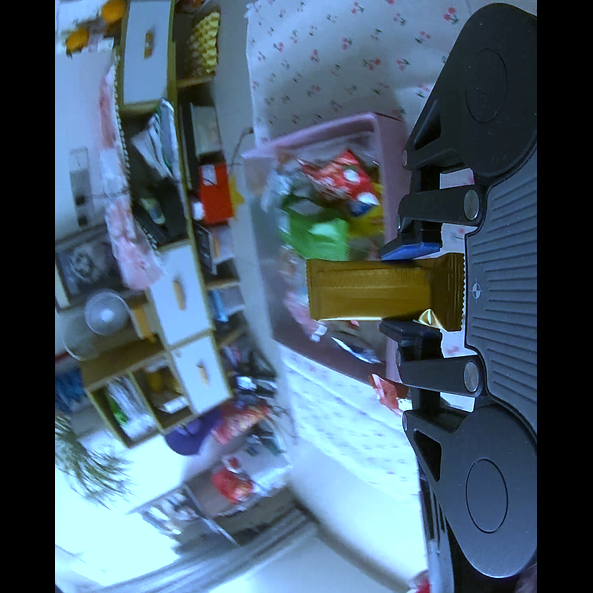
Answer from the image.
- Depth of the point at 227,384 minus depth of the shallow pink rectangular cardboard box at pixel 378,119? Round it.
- The distance from the camera to the point at 227,384 minus the distance to the shallow pink rectangular cardboard box at pixel 378,119 comes out to 44 inches.
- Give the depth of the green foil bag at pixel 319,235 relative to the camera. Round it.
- The green foil bag at pixel 319,235 sits 9 inches from the camera.
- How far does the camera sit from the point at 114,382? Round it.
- The image puts the point at 114,382 at a depth of 37 inches.
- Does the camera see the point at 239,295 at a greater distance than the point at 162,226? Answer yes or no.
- Yes
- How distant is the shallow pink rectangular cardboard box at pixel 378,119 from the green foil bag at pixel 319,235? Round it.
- distance from the green foil bag at pixel 319,235 to the shallow pink rectangular cardboard box at pixel 378,119 is roughly 4 inches
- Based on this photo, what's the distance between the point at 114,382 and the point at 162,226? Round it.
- The point at 114,382 and the point at 162,226 are 24 inches apart.
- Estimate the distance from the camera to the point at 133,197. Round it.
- The point at 133,197 appears at a camera distance of 34 inches.
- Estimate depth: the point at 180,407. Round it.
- The point at 180,407 is at a depth of 48 inches.
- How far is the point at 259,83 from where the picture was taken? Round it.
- The image puts the point at 259,83 at a depth of 12 inches.
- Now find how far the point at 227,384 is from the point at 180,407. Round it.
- The vector from the point at 180,407 to the point at 227,384 has a length of 10 inches.
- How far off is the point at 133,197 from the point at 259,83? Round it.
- The vector from the point at 259,83 to the point at 133,197 has a length of 30 inches.
